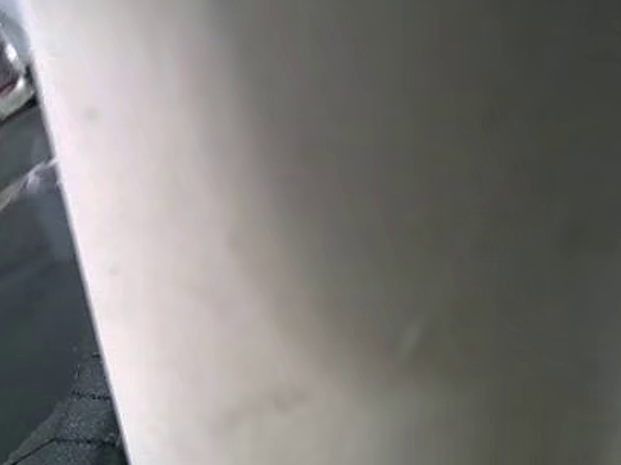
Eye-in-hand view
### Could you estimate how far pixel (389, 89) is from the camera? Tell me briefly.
The depth of pixel (389, 89) is 1.6 inches.

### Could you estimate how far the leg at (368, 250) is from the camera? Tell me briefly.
The depth of the leg at (368, 250) is 1.8 inches.

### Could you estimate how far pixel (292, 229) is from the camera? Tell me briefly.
The depth of pixel (292, 229) is 1.7 inches.

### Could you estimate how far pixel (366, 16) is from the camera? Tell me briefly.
The depth of pixel (366, 16) is 1.6 inches.

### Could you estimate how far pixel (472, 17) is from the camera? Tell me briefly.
The depth of pixel (472, 17) is 1.6 inches.

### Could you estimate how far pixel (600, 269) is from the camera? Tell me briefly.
The depth of pixel (600, 269) is 1.8 inches.

